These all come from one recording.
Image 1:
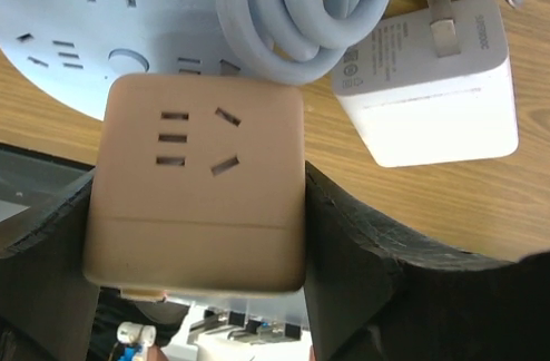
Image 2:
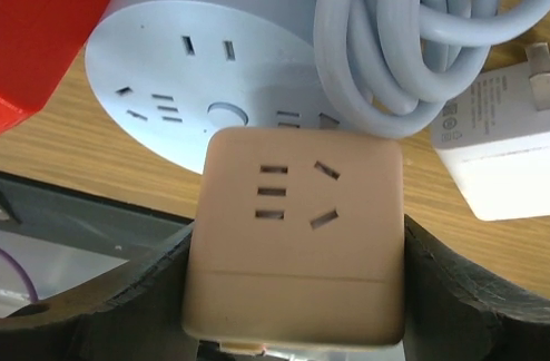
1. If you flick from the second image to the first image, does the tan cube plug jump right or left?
left
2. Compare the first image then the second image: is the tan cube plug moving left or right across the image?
right
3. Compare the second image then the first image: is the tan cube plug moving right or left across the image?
left
